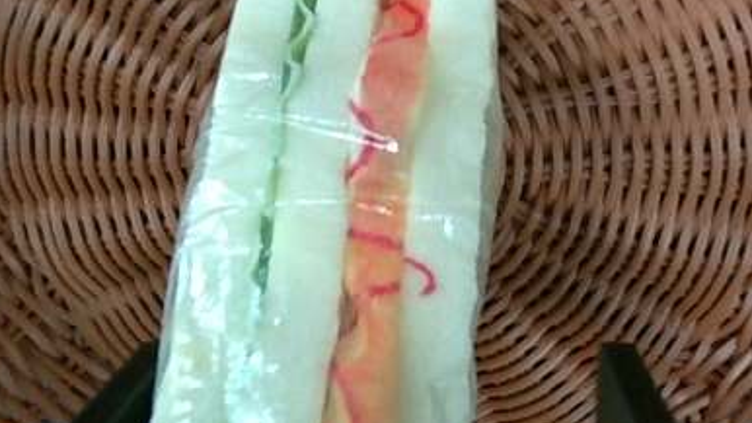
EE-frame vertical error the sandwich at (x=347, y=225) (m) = up by 0.04
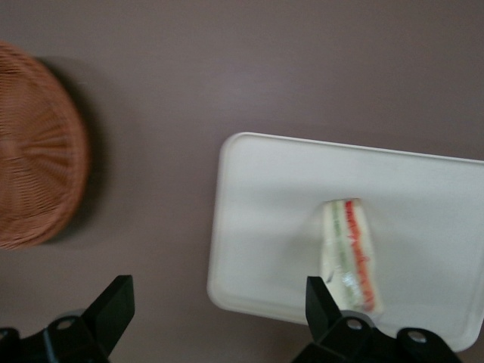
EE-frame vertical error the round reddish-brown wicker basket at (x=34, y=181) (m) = up by 0.01
